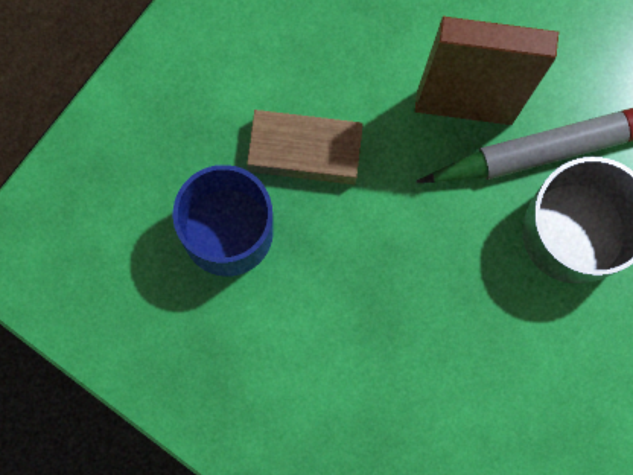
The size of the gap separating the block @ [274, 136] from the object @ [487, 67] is 33 mm.
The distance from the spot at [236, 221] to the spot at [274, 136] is 53 mm.
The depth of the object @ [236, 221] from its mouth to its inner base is 42 mm.
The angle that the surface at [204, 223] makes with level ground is 0°.
